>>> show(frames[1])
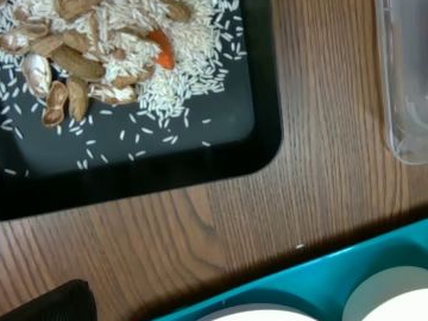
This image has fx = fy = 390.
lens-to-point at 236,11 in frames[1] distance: 243 mm.
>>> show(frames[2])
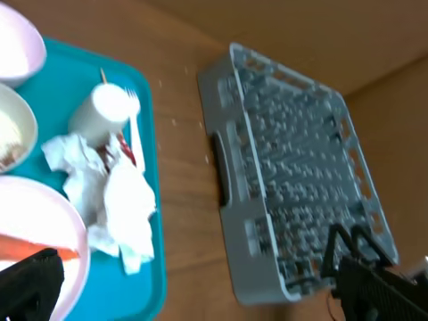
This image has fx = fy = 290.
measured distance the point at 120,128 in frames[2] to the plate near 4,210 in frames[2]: 166 mm.
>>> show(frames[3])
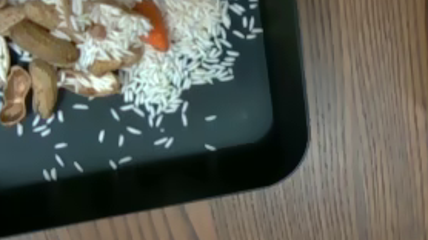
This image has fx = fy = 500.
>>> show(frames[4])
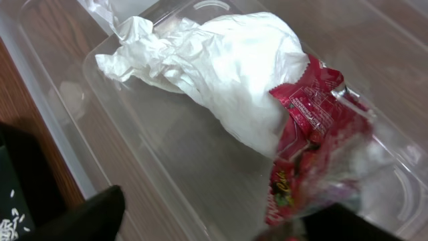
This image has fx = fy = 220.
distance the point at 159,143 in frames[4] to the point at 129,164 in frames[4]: 35 mm.
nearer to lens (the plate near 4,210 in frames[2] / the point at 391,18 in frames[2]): The plate near 4,210 in frames[2].
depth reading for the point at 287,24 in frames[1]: 251 mm.
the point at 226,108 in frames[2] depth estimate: 570 mm.
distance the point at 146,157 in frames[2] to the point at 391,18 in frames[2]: 716 mm.
